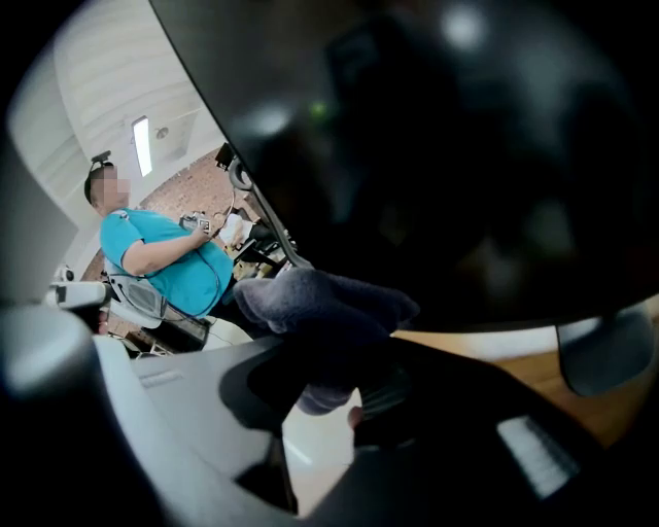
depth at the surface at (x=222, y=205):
2762 mm
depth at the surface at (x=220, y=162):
642 mm
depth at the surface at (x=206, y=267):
645 mm
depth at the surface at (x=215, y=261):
688 mm
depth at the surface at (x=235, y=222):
2157 mm
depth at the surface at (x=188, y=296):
579 mm
